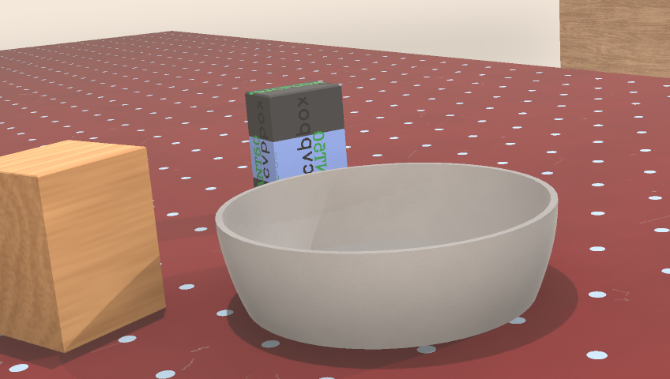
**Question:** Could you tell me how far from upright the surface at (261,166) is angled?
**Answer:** 0 degrees

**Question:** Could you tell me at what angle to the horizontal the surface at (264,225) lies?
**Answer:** 78 degrees

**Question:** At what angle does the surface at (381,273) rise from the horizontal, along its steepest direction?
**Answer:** 84 degrees

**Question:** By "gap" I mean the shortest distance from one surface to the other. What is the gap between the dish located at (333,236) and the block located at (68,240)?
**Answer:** 2.2 cm

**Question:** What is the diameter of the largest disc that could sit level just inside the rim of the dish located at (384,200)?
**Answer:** 11.5 cm

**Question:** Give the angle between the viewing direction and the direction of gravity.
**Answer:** 76 degrees

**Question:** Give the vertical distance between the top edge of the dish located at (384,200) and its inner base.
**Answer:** 3.0 cm

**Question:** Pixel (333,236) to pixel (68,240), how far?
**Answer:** 11.9 cm

